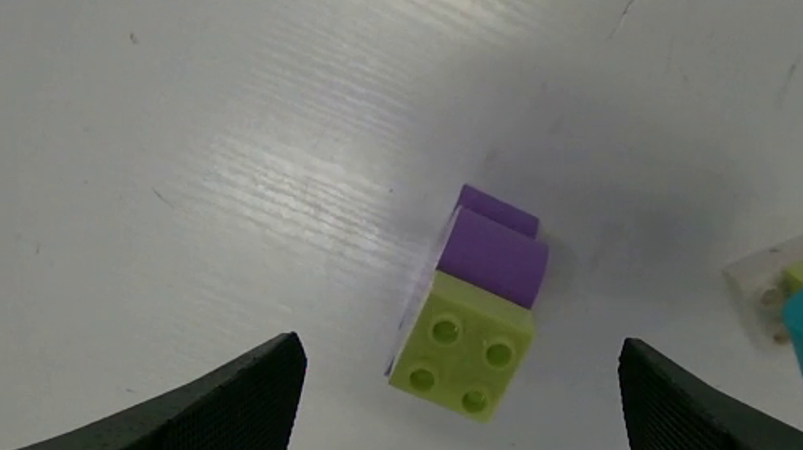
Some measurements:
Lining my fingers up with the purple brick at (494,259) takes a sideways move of 0.9 cm to the right.
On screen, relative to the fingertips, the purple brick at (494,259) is higher.
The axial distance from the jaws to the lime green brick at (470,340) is 1.8 cm.
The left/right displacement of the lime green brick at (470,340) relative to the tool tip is 0.2 cm to the right.
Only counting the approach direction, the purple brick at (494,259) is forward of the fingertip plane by 4.6 cm.
